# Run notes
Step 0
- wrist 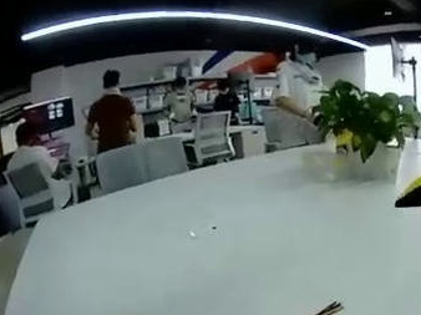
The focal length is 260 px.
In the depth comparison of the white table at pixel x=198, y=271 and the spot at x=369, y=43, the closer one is the white table at pixel x=198, y=271.
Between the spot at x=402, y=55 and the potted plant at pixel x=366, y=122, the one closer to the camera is the potted plant at pixel x=366, y=122.
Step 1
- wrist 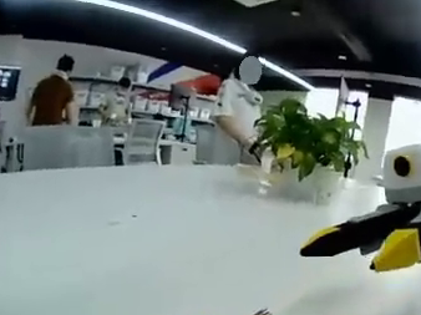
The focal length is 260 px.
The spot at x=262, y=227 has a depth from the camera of 50.1 centimeters.
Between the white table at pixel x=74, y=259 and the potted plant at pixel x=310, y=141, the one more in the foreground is the white table.
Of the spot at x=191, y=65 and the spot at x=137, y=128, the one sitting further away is the spot at x=191, y=65.
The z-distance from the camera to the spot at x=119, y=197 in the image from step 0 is 97.0 centimeters.
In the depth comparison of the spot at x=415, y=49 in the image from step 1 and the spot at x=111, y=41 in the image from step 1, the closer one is the spot at x=415, y=49 in the image from step 1.
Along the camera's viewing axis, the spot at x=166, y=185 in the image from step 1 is 80.2 centimeters out.
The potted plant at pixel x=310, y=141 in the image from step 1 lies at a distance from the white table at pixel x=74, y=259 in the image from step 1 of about 71.4 centimeters.
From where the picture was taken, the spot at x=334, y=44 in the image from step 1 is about 397.7 centimeters away.
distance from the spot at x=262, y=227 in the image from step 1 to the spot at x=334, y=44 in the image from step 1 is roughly 455.1 centimeters
